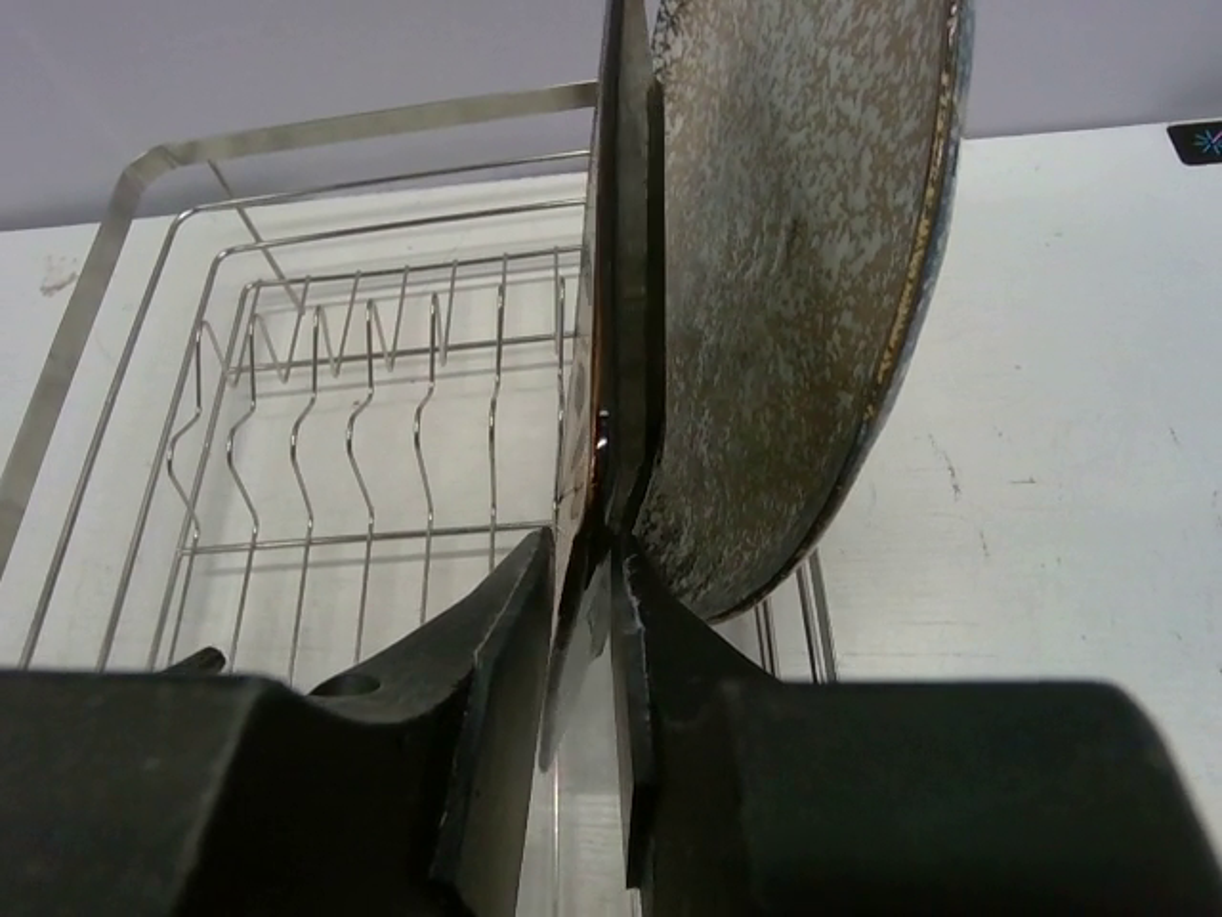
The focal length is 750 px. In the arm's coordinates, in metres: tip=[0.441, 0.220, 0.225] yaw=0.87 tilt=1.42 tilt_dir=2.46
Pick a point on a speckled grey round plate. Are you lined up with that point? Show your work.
Speckled grey round plate: pixel (812, 109)
Where the gripper would land if lowered straight down: (672, 741)
Gap right in the picture ≈ 0.062 m
Gap up in the picture ≈ 0.130 m
Picture right, in the arm's axes = (cos(yaw), sin(yaw)) = (cos(0.87), sin(0.87)) = (0.645, 0.764)
Picture up, in the arm's axes = (-sin(yaw), cos(yaw)) = (-0.764, 0.645)
Move = gap right * picture right + gap up * picture up = 0.062 * (0.645, 0.764) + 0.130 * (-0.764, 0.645) = (-0.059, 0.131) m
New position = tip + move = (0.441, 0.220) + (-0.059, 0.131) = (0.382, 0.351) m
Length of the move = sqrt((-0.059)^2 + 0.131^2) = 0.144 m
Lined up (within 0.02 m)? 0.144 >= 0.02, so no
